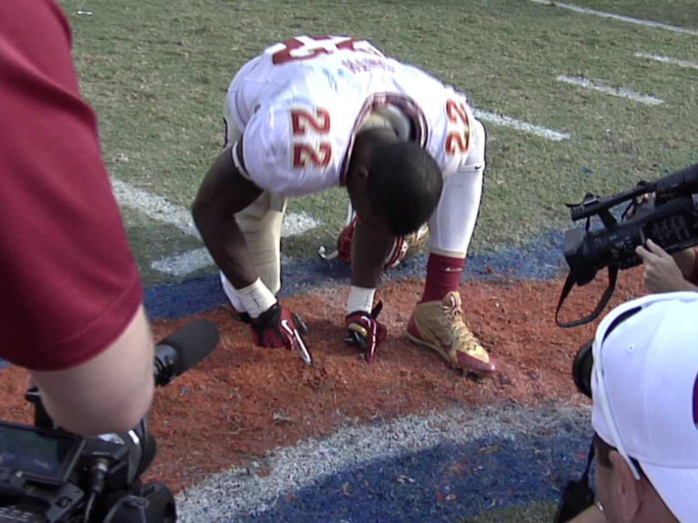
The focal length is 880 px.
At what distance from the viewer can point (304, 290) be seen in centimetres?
379

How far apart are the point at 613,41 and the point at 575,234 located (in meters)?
5.42

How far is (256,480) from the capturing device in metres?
2.64

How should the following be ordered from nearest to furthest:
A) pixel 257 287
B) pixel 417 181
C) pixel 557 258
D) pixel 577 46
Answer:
pixel 417 181 → pixel 257 287 → pixel 557 258 → pixel 577 46

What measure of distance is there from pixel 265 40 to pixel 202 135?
2.14 m

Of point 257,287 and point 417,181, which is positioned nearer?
point 417,181

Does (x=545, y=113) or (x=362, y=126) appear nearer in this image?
(x=362, y=126)

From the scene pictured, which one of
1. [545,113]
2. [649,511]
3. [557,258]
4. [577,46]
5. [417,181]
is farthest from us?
[577,46]

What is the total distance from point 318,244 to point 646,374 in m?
2.83

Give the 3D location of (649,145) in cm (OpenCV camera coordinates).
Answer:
(189, -73, 550)

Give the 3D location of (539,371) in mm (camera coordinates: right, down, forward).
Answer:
(717, 414, 3285)

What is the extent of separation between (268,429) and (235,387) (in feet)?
0.82

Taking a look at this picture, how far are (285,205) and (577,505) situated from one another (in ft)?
7.12

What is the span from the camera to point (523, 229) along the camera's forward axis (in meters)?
4.39

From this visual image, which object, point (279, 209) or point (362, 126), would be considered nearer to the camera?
point (362, 126)

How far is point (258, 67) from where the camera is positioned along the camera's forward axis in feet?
10.5

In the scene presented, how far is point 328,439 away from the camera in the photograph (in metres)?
2.84

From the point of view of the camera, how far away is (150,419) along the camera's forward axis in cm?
280

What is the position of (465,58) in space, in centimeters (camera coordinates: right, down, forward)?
(93, -161, 697)

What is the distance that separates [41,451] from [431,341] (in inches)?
85.1

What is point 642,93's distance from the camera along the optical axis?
255 inches

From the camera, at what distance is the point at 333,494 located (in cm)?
261

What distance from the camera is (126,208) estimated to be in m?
4.25
